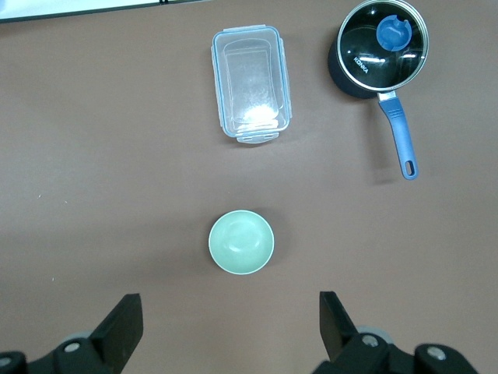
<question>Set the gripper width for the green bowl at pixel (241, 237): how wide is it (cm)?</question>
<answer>About 13.9 centimetres.</answer>
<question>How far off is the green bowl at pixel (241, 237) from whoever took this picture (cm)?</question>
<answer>Roughly 66.3 centimetres.</answer>
